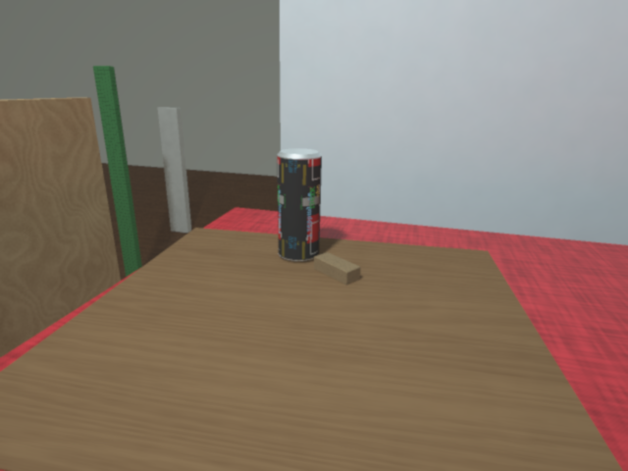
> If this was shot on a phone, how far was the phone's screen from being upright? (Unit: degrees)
about 20°
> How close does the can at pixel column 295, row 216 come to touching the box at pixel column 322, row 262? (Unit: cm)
about 1.7 centimetres
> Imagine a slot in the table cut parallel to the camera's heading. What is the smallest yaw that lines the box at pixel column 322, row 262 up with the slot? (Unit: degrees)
about 42°
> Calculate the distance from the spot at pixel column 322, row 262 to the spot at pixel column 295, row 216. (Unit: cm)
about 6.3 centimetres
